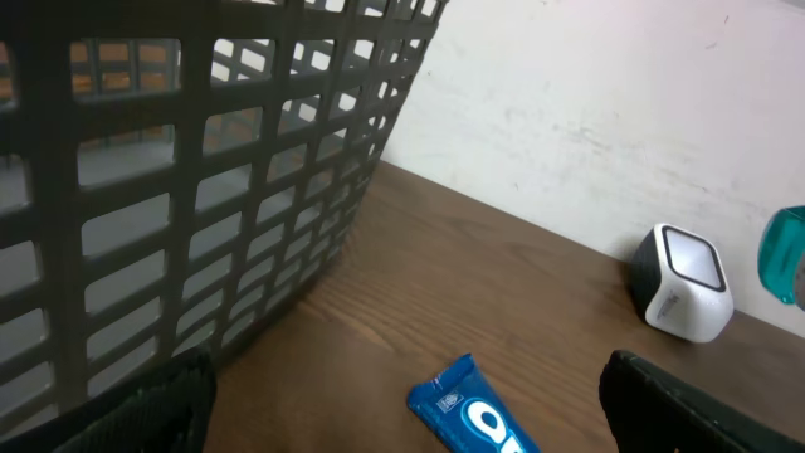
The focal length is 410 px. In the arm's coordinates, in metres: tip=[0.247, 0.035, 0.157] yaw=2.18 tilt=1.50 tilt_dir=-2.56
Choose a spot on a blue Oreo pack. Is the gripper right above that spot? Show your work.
Blue Oreo pack: pixel (454, 402)
Where the gripper would land: below the image
Gap right in the image ≈ 0.084 m
Gap up in the image ≈ 0.111 m
Image right, in the arm's axes = (cos(yaw), sin(yaw)) = (cos(2.18), sin(2.18)) = (-0.572, 0.820)
Image up, in the arm's axes = (-sin(yaw), cos(yaw)) = (-0.820, -0.572)
Move = gap right × image right + gap up × image up = 0.084 × (-0.572, 0.820) + 0.111 × (-0.820, -0.572) = (-0.139, 0.005) m
New position = tip + move = (0.247, 0.035) + (-0.139, 0.005) = (0.108, 0.040) m
Length of the move = √((-0.139)² + 0.005²) = 0.139 m
Lined up (within 0.02 m)? 0.139 ≥ 0.02, so no
